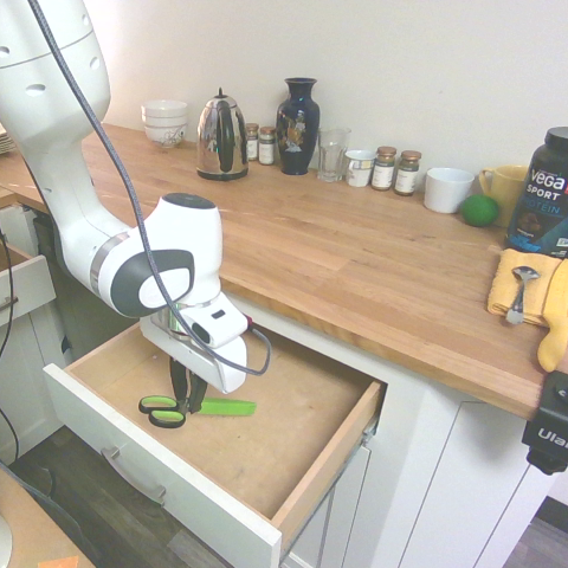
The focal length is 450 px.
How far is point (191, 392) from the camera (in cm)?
69.6
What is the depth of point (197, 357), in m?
0.64
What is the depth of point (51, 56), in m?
0.35
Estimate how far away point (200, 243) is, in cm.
55.5
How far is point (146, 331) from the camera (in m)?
0.72
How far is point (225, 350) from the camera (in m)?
0.59
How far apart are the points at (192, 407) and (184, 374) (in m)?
0.05
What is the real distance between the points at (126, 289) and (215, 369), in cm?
18.8
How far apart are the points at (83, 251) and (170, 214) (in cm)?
11.5
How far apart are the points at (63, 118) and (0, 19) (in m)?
0.08
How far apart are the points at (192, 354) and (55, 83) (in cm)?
39.7
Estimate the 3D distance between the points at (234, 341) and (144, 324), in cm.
17.6
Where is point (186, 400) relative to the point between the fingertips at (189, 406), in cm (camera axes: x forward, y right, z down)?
0.4, -0.6, -0.9
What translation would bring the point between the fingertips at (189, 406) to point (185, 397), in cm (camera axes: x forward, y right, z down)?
-0.2, -0.7, -1.6
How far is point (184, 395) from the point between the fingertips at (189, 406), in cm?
2.2
